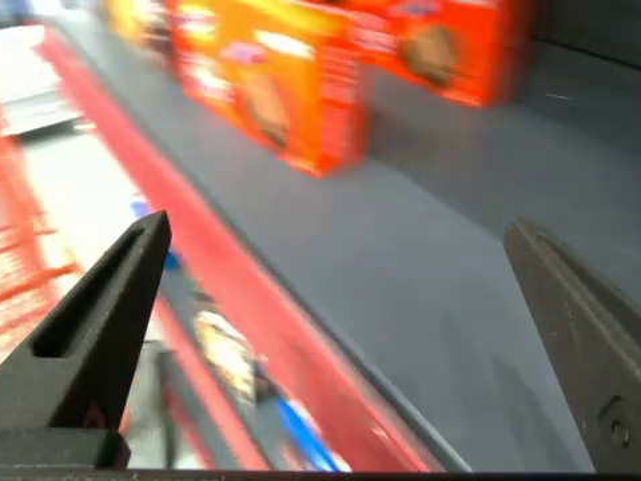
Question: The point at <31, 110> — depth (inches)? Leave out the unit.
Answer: 79.6

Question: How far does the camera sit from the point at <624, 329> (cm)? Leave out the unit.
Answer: 8.7

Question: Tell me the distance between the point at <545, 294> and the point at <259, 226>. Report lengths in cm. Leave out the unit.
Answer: 21.7

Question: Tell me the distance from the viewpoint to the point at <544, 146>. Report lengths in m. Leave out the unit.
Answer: 0.374

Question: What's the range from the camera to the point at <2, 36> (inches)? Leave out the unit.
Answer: 59.9

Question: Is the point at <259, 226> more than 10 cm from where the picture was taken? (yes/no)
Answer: yes

